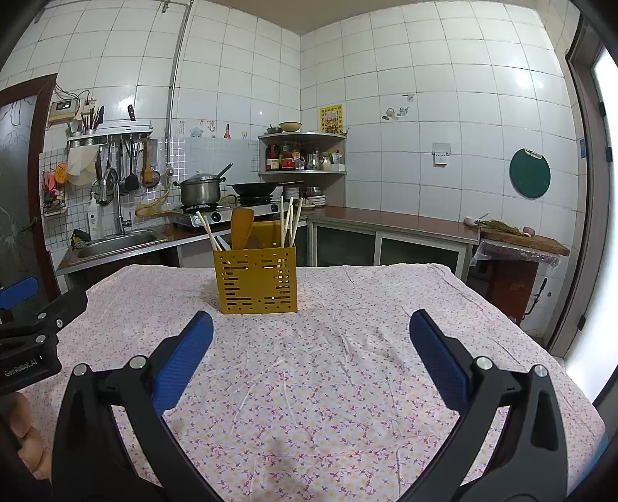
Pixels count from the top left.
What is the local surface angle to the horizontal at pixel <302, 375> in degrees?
0
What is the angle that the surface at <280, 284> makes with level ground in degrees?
88
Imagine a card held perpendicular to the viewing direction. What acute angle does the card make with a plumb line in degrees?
17
